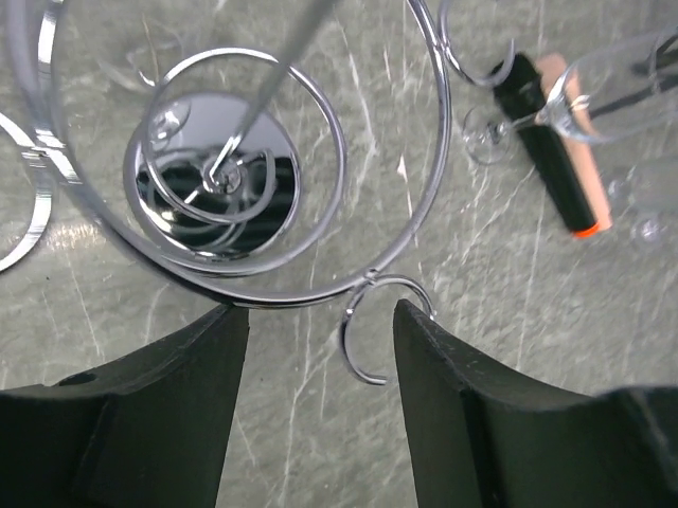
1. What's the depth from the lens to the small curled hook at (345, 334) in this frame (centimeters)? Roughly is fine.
42
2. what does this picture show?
a gripper's two dark fingers reach toward a shiny metal spiral rack with curled hooks, standing on a grey marbled surface.
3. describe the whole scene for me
a silver wire stand with a spiral frame and a round mirror-like base sits on a grey surface with pale veins. clear glassware is at the right, near a black item with an orange tip and a pinkish one lying side by side. two dark gripper fingers come in from the bottom, on either side of a small curled hook.
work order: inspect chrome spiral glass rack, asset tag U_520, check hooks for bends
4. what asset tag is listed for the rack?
U_520
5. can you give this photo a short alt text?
top-down view of a chrome spiral stand between a robot gripper and a grey marbled surface.
